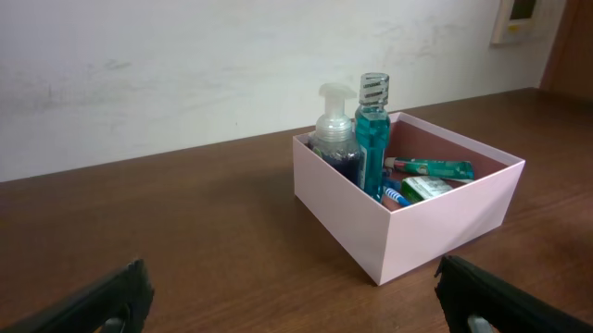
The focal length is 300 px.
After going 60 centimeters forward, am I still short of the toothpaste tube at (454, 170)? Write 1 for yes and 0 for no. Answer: 0
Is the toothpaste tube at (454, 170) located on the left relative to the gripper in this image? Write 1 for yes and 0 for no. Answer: 0
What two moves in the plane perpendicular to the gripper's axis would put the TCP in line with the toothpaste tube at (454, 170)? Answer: right by 20.8 centimeters, down by 10.6 centimeters
